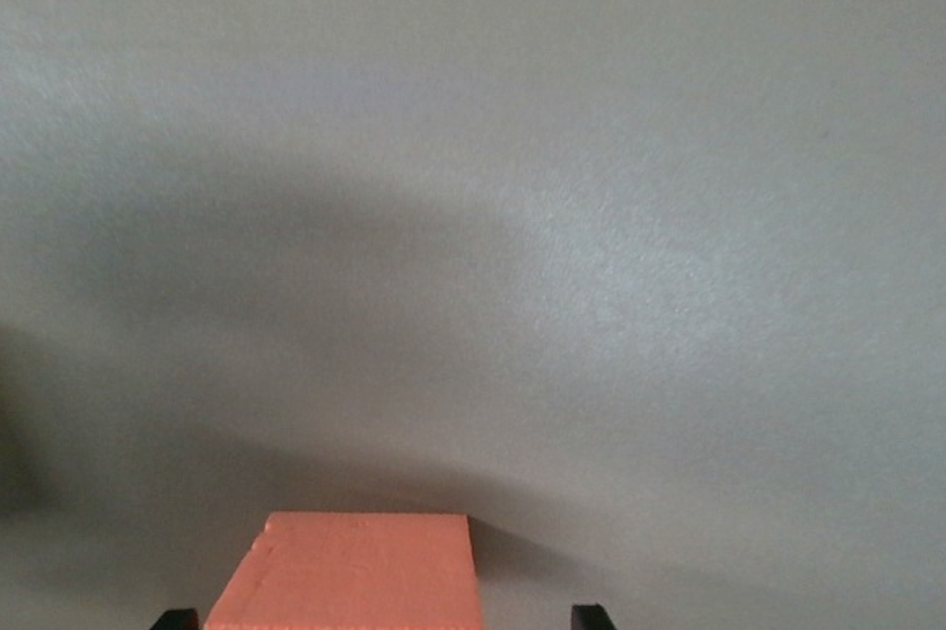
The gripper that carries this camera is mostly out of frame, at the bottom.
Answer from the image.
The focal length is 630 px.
What left-right shift would put the TCP in line with the red block located at column 352, row 629? Give it in mm.
5 millimetres left
How far is the red block located at column 352, row 629 from me, looking through this camera? Give it in mm.
130 millimetres
